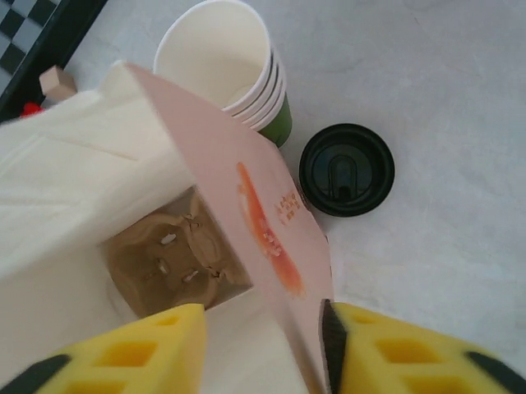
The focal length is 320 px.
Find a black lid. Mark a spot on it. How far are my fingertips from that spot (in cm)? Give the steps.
Where the fingertips would meet: at (264, 319), depth ≈ 9.3 cm
Black lid: at (348, 163), depth ≈ 31.4 cm
Ahead = object depth - fingertip depth = 31.4 - 9.3 = 22.1 cm
Right of the fingertips ≈ 8.5 cm
Down from the fingertips ≈ -6.9 cm
Straight-line distance = sqrt(ahead^2 + right^2 + down^2) = sqrt(22.1^2 + 8.5^2 + (-6.9)^2) = 24.7 cm
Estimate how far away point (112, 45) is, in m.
0.455
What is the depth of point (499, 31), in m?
0.319
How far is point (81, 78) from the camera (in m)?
0.463
